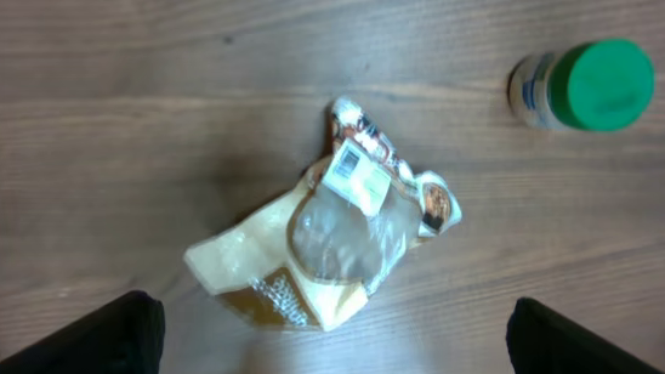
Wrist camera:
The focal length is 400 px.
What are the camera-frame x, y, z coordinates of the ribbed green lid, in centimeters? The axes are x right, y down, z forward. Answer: (19.3, -7.0, 27.8)
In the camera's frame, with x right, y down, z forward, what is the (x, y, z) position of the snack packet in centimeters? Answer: (-3.0, 7.4, 31.6)
